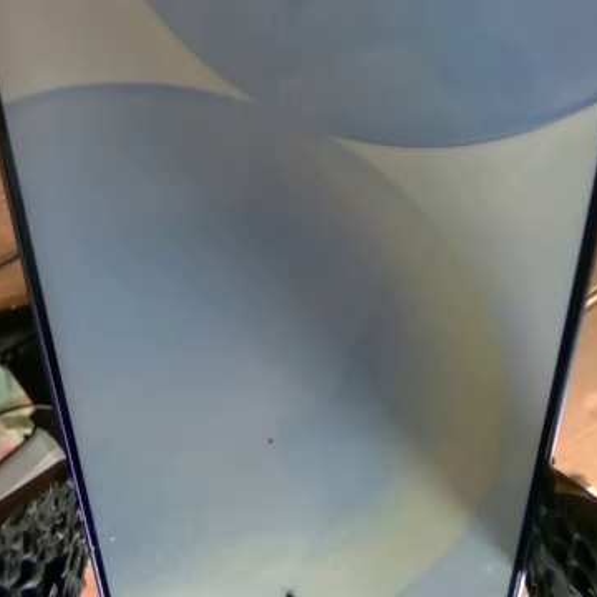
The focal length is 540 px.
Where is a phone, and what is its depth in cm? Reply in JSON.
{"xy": [305, 171], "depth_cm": 6.4}
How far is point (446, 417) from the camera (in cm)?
7.6
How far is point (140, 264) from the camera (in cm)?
6.9
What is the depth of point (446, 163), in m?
0.063
